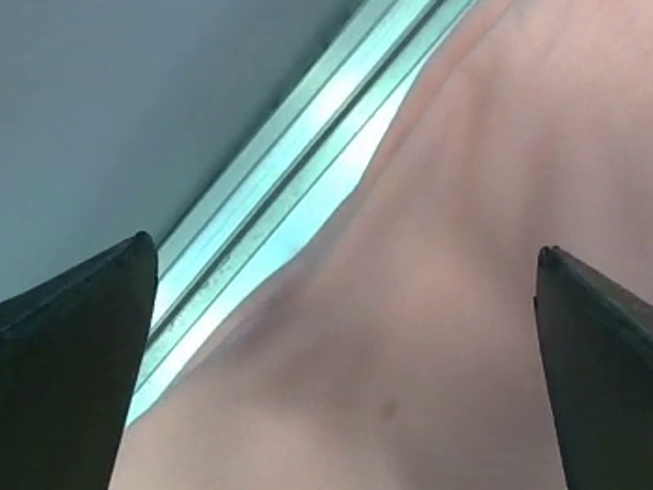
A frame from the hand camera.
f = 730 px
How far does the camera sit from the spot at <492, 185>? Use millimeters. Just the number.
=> 194
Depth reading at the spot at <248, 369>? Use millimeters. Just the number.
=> 215
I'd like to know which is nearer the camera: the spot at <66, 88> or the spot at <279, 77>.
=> spot at <66, 88>
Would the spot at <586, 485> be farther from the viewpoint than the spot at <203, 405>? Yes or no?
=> No.
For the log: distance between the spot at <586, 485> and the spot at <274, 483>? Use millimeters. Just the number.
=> 115
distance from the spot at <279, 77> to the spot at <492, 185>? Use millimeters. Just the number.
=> 76
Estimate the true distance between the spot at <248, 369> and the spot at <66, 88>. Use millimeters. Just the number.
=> 95
